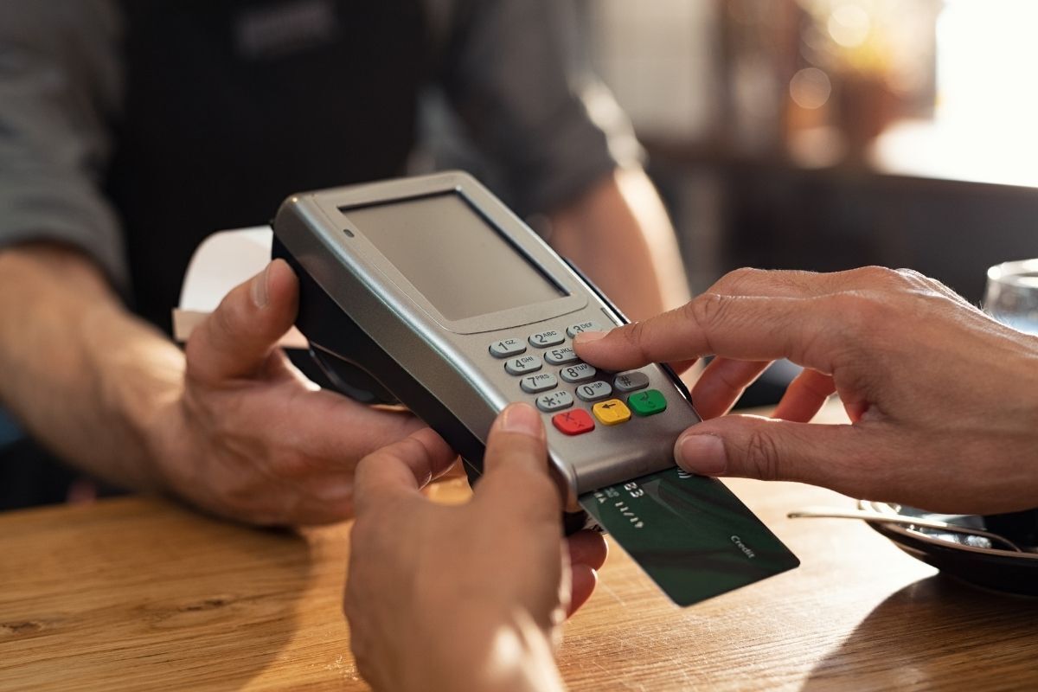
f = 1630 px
In reality, the terminal silver body at (x=473, y=337) is 8 cm wide.
Relative to the camera, the terminal silver body at (x=473, y=337) sits at a depth of 58 cm.
A grasp on the card payment terminal at (x=469, y=325) requires a jaw opening of about 8 cm.
The actual length of the payment terminal screen at (x=451, y=255) is close to 9 cm.
The z-distance from the camera to the card payment terminal at (x=469, y=325) is 58 cm.
